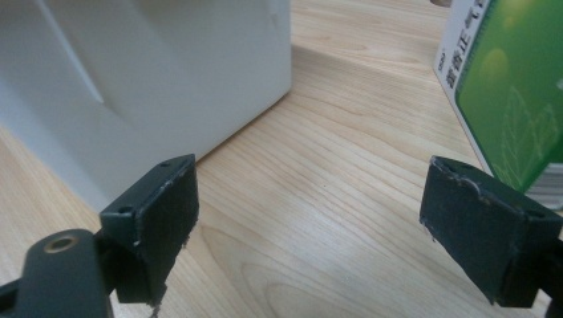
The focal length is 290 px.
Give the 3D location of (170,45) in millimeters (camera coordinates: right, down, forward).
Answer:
(-51, -53, 132)

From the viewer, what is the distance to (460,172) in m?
0.080

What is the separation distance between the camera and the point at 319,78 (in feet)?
0.797

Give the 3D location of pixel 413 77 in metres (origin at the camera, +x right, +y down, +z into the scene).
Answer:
(0.108, -0.067, 0.234)

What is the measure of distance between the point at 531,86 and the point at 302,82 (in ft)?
0.496

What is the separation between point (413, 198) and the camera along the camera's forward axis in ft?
0.503

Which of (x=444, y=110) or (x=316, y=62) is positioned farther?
(x=316, y=62)

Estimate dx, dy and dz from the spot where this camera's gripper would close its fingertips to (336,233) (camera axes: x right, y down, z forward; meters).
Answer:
(0.019, 0.029, 0.030)

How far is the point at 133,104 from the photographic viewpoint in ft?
0.435

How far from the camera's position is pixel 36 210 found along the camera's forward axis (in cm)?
16.9

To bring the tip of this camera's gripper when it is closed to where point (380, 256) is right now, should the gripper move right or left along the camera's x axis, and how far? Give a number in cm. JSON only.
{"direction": "right", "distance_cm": 3.7}

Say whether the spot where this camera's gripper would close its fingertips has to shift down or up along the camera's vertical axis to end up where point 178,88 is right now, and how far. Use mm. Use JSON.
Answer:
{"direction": "up", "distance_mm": 45}

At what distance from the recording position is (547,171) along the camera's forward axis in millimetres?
123

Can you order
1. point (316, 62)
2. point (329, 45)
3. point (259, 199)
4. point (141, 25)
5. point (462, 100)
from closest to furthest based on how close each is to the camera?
1. point (141, 25)
2. point (259, 199)
3. point (462, 100)
4. point (316, 62)
5. point (329, 45)

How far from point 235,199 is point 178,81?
0.069m

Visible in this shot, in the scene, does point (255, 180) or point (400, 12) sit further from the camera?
point (400, 12)

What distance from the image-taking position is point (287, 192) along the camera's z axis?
0.534ft

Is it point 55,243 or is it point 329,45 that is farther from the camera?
point 329,45

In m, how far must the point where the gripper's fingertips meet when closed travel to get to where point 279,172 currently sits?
0.061

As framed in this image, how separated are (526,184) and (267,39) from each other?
6.13 inches

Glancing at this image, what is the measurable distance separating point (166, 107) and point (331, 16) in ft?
0.868

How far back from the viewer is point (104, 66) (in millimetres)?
115

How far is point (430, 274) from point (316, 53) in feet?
0.707

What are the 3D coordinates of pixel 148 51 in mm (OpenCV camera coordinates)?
(-58, -48, 125)

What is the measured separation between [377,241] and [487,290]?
0.068 m

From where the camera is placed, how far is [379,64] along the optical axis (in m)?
0.252

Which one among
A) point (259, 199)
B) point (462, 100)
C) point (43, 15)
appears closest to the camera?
point (43, 15)
